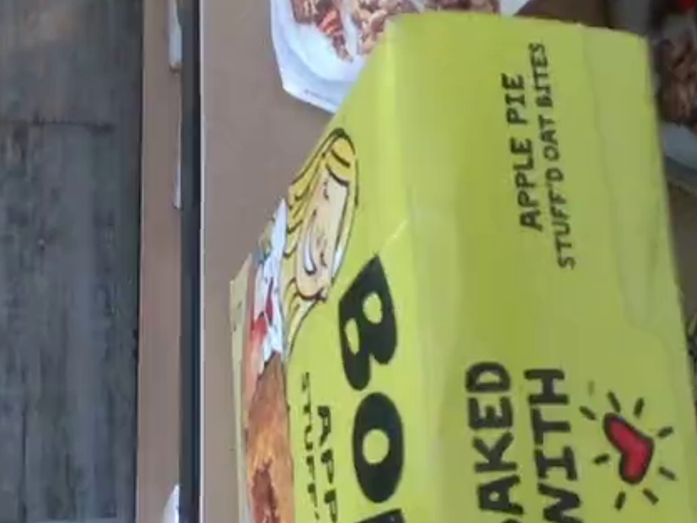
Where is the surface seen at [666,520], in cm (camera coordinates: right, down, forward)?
(4.8, 3.9, 15.2)

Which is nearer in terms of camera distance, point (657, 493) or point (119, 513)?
point (657, 493)

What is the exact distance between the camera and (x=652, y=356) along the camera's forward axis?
6.36 inches

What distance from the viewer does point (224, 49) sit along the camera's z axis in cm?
34.1

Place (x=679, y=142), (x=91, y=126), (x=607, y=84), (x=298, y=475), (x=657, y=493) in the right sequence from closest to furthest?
1. (x=657, y=493)
2. (x=607, y=84)
3. (x=298, y=475)
4. (x=679, y=142)
5. (x=91, y=126)

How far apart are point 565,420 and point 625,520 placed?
1.7cm

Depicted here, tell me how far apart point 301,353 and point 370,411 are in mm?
45

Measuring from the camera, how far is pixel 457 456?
5.90 inches

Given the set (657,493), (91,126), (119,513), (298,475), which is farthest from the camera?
(91,126)

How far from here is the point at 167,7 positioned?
106.9 centimetres

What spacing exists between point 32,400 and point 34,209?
0.204 meters

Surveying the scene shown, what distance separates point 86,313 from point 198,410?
75.8cm

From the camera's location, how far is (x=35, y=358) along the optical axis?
100.0 cm

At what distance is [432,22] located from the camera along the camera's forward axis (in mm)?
177

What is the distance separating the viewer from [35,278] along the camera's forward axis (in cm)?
102.9

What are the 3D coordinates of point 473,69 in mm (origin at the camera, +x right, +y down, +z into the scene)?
(21, -32, 174)

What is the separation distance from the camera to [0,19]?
112.1 centimetres

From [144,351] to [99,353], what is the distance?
87mm

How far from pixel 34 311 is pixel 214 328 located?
2.502 feet

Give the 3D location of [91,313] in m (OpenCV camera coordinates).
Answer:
(-0.266, 0.053, 1.030)

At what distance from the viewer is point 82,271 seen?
1.043m

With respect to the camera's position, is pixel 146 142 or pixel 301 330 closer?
pixel 301 330
